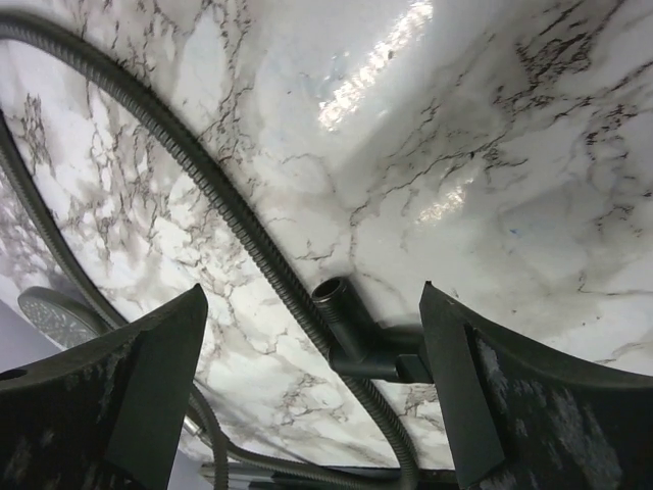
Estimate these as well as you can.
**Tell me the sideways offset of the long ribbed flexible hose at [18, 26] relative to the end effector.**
Roughly 15.4 cm left.

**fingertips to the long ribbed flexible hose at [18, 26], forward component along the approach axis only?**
The long ribbed flexible hose at [18, 26] is 14.1 cm ahead.

